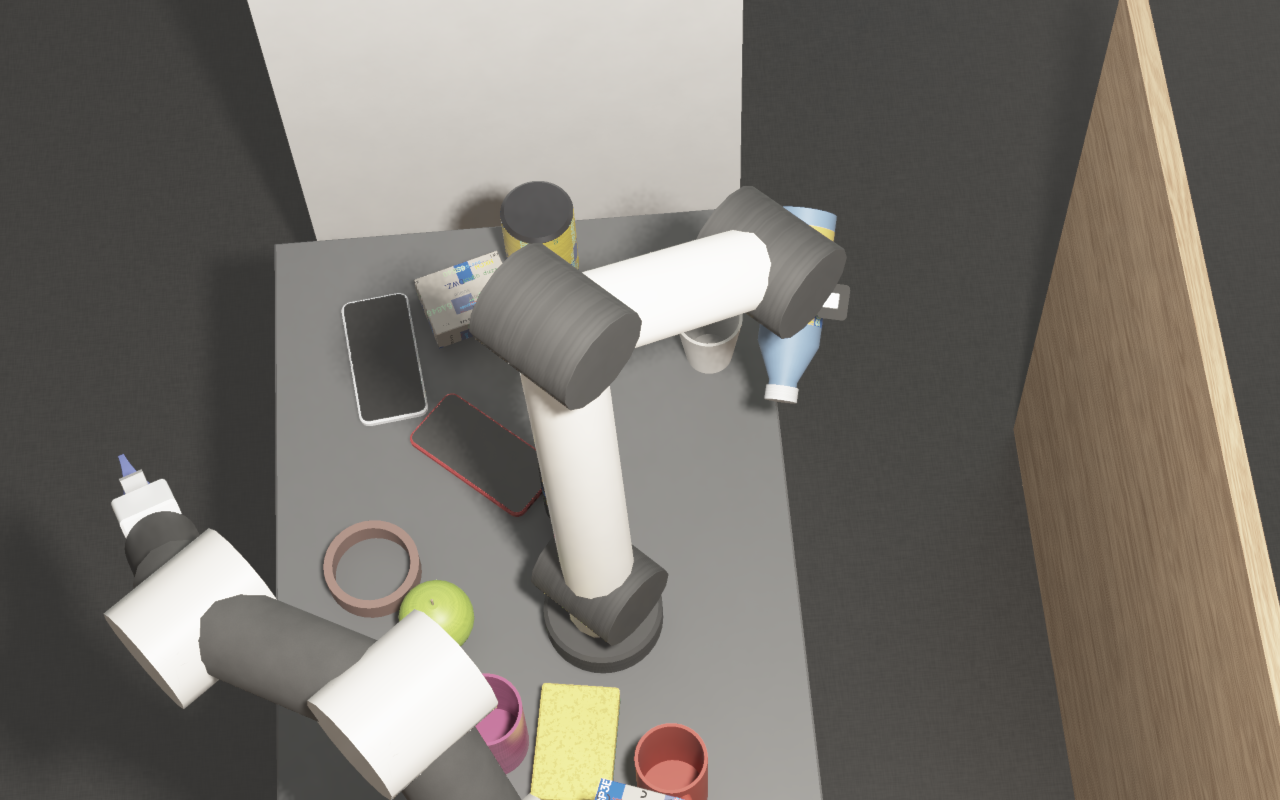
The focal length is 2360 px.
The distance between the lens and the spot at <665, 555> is 2.30 metres.
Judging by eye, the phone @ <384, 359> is 2.41 metres from the camera.
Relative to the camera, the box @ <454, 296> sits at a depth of 2.41 metres.
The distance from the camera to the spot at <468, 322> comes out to 2.40 metres.
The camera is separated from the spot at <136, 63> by 3.34 metres.
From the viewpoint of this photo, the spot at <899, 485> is 3.00 metres away.
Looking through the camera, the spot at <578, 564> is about 2.07 metres away.
